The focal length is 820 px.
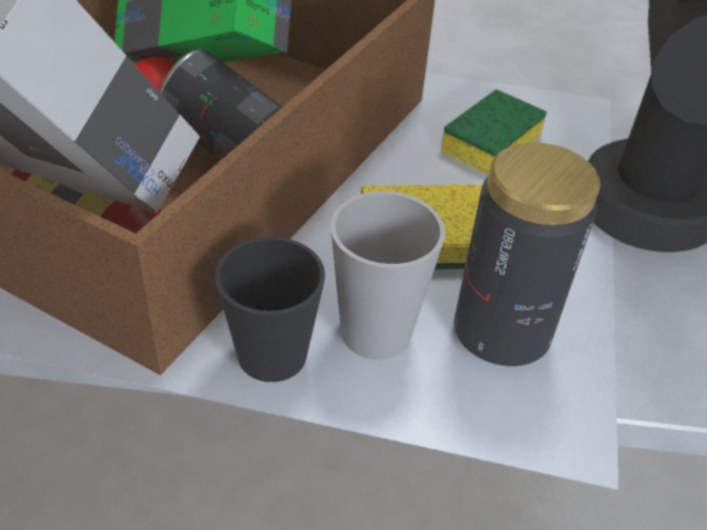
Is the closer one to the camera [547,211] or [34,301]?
[547,211]

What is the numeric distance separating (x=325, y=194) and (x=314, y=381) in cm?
18.8

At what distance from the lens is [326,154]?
0.652 m

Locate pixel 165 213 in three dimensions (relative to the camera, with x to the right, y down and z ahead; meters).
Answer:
(-0.113, -0.031, 0.487)

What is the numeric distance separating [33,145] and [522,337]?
33.7cm

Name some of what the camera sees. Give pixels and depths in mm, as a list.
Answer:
- sponge [491,129]: 727 mm
- cup [381,288]: 508 mm
- jar [524,251]: 492 mm

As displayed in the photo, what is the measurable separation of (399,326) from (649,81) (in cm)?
27.1

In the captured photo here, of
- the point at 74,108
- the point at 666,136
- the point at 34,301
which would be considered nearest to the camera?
the point at 74,108

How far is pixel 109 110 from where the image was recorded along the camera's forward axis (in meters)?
0.469

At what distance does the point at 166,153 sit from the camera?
1.699ft

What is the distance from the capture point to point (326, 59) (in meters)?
0.823

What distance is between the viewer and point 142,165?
50.3 cm

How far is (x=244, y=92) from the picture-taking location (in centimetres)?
65.0

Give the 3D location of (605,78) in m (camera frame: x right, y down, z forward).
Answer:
(0.257, -0.191, 0.852)

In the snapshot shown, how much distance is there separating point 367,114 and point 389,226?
0.172 m

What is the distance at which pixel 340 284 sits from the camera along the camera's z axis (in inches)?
20.92

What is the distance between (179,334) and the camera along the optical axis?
0.551 m

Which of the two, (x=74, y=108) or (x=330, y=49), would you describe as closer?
(x=74, y=108)
